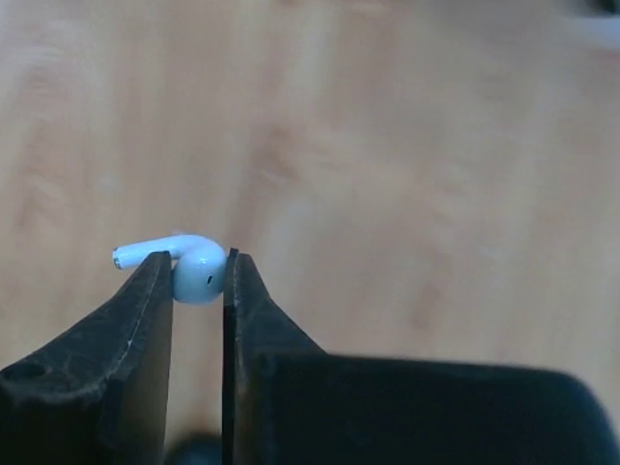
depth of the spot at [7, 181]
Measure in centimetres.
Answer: 19.8 cm.
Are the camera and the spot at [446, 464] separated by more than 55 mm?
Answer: No.
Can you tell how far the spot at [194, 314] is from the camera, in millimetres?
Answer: 242 mm.
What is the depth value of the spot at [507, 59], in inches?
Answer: 12.4 in.
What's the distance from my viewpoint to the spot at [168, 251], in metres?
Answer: 0.142 m.
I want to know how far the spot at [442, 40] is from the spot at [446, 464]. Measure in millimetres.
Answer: 288 mm.
